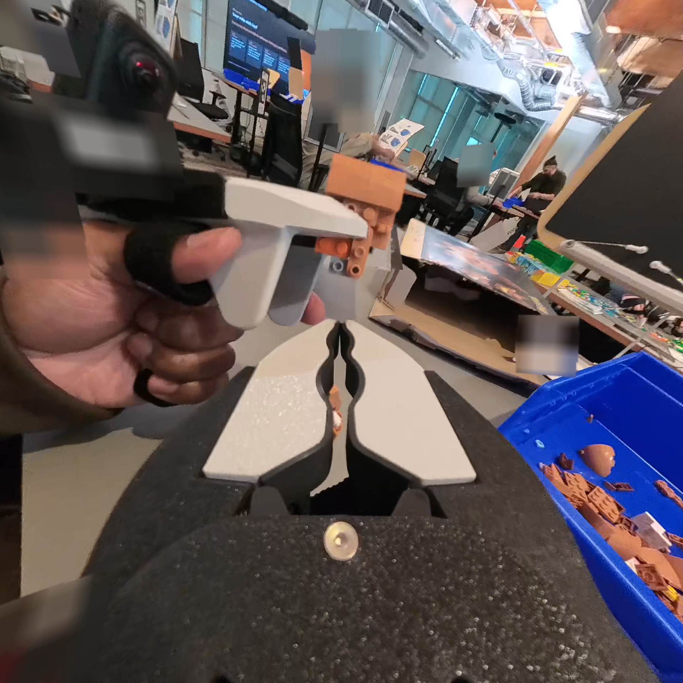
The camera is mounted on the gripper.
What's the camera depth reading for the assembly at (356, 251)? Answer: 12.8cm
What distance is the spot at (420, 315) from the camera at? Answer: 45.1cm
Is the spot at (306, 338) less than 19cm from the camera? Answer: yes
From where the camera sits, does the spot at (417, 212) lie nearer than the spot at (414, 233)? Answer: no
